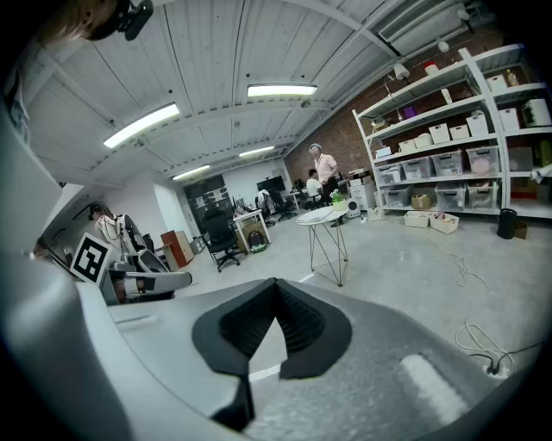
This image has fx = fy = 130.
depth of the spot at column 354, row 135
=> 2.44 m
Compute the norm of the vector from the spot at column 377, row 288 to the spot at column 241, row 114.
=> 3.15 m
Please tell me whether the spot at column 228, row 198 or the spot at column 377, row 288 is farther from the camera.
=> the spot at column 228, row 198
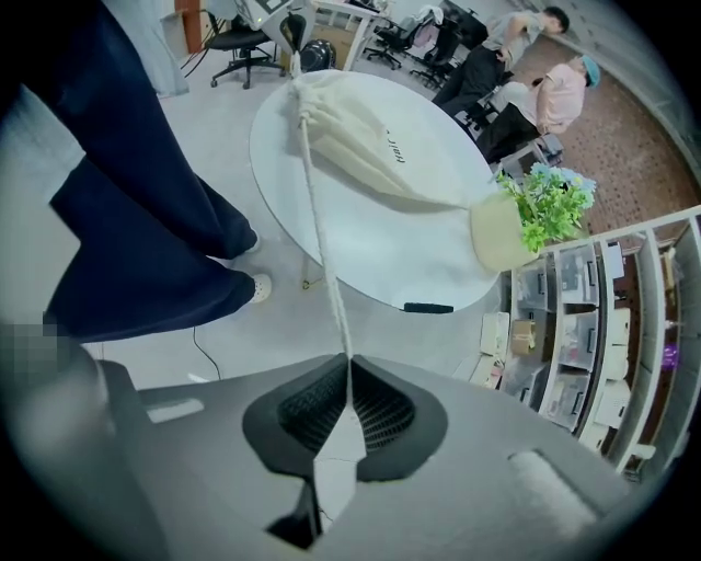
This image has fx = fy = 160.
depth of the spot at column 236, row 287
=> 0.50 m
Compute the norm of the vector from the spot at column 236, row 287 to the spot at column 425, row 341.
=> 1.03 m
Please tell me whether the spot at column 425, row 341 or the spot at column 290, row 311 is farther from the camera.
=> the spot at column 425, row 341
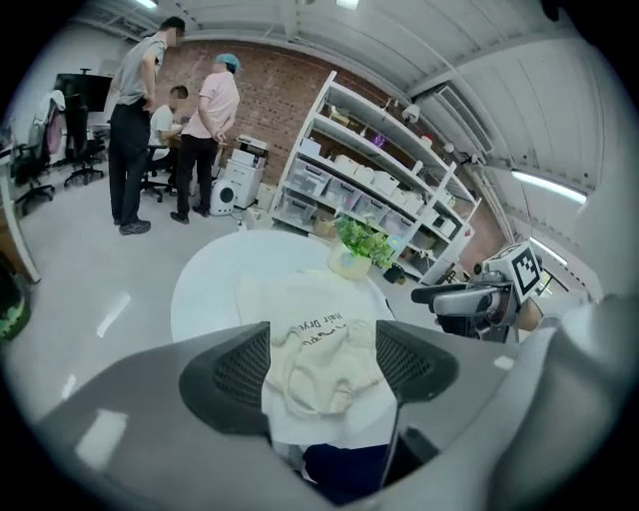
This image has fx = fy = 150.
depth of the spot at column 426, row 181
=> 2.17 m
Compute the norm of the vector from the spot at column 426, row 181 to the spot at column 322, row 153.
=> 1.83 m
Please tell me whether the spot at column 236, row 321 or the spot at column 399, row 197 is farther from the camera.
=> the spot at column 399, row 197
